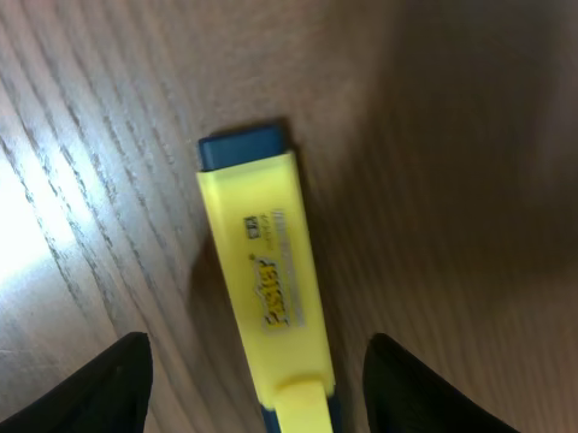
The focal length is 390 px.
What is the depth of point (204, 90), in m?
0.11
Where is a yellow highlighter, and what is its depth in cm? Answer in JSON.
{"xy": [247, 178], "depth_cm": 9.9}
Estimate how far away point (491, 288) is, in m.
0.13
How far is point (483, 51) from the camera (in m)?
0.11
